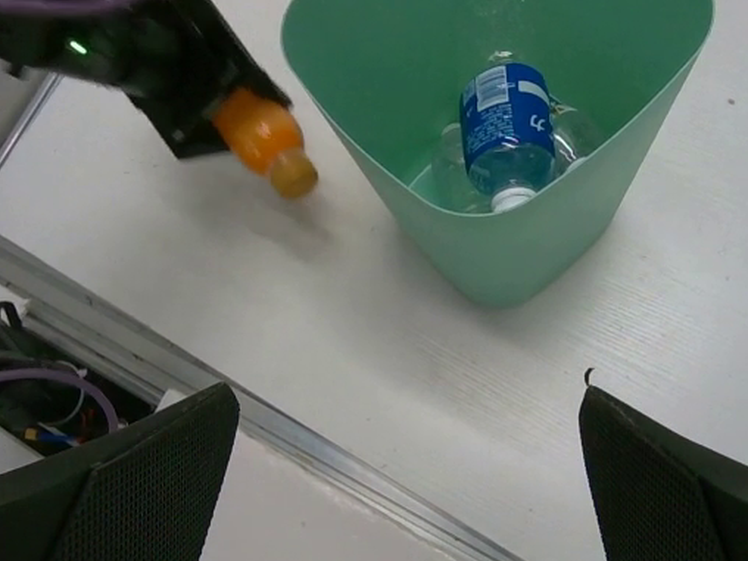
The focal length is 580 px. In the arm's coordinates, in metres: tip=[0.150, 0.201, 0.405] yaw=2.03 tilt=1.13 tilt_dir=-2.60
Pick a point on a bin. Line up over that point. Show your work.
Bin: pixel (382, 47)
Spot straight below the gripper: (498, 452)
Error right in the picture ≈ -0.069 m
Error up in the picture ≈ 0.285 m
Picture right, in the arm's axes = (cos(yaw), sin(yaw)) = (cos(2.03), sin(2.03)) = (-0.443, 0.896)
Picture up, in the arm's axes = (-sin(yaw), cos(yaw)) = (-0.896, -0.443)
Move = error right * picture right + error up * picture up = -0.069 * (-0.443, 0.896) + 0.285 * (-0.896, -0.443) = (-0.225, -0.188) m
Target = tip + move = (0.150, 0.201) + (-0.225, -0.188) = (-0.075, 0.013) m
Length of the move = sqrt((-0.225)^2 + (-0.188)^2) = 0.293 m
Lined up before moving (within 0.02 m)? 0.293 >= 0.02, so no
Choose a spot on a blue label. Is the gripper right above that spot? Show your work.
Blue label: pixel (507, 102)
Spot straight below the gripper: (498, 452)
Error right in the picture ≈ 0.022 m
Error up in the picture ≈ 0.216 m
Picture right, in the arm's axes = (cos(yaw), sin(yaw)) = (cos(2.03), sin(2.03)) = (-0.443, 0.896)
Picture up, in the arm's axes = (-sin(yaw), cos(yaw)) = (-0.896, -0.443)
Move = error right * picture right + error up * picture up = 0.022 * (-0.443, 0.896) + 0.216 * (-0.896, -0.443) = (-0.203, -0.076) m
Target = tip + move = (0.150, 0.201) + (-0.203, -0.076) = (-0.053, 0.125) m
Length of the move = sqrt((-0.203)^2 + (-0.076)^2) = 0.217 m
Lined up (within 0.02 m)? 0.217 >= 0.02, so no
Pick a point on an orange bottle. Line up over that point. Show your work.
Orange bottle: pixel (258, 128)
Spot straight below the gripper: (498, 452)
Error right in the picture ≈ -0.184 m
Error up in the picture ≈ 0.256 m
Picture right, in the arm's axes = (cos(yaw), sin(yaw)) = (cos(2.03), sin(2.03)) = (-0.443, 0.896)
Picture up, in the arm's axes = (-sin(yaw), cos(yaw)) = (-0.896, -0.443)
Move = error right * picture right + error up * picture up = -0.184 * (-0.443, 0.896) + 0.256 * (-0.896, -0.443) = (-0.148, -0.278) m
Target = tip + move = (0.150, 0.201) + (-0.148, -0.278) = (0.002, -0.077) m
Length of the move = sqrt((-0.148)^2 + (-0.278)^2) = 0.315 m
Lined up before moving (within 0.02 m)? 0.315 >= 0.02, so no
